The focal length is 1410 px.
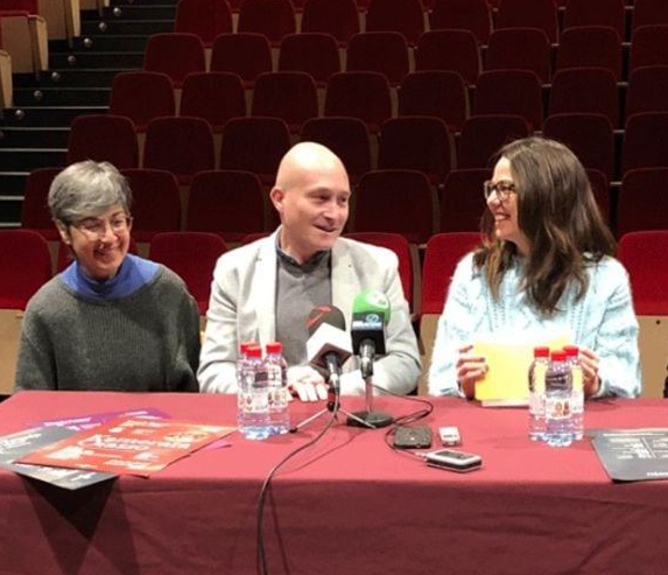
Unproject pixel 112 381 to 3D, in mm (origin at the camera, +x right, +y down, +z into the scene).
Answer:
(-450, 192, 2873)

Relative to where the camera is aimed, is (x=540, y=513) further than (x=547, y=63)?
No

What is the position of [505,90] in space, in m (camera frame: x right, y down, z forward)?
(0.76, -0.87, 6.30)

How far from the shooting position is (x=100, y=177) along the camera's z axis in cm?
279

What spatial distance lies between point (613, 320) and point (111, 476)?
1028 mm

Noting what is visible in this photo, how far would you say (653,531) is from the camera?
202cm

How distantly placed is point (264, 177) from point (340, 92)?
27.7 inches

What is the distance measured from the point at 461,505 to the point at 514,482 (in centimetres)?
9

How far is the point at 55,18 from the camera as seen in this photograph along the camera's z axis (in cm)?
820

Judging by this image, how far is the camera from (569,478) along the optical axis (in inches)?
80.5

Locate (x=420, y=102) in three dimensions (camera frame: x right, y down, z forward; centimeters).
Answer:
(39, -83, 639)

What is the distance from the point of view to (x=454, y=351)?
8.86ft

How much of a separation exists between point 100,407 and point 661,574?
3.57ft

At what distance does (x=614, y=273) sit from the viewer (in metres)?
2.65

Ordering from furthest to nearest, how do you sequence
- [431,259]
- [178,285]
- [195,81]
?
[195,81]
[431,259]
[178,285]

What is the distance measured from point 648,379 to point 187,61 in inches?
127

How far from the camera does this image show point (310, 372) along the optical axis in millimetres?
2643

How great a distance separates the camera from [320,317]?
7.66ft

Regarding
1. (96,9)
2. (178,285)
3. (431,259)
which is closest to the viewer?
(178,285)

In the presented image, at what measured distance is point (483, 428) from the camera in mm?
2359

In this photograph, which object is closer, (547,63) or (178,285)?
(178,285)

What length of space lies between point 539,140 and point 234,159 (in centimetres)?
355

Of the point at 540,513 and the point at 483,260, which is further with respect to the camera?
the point at 483,260
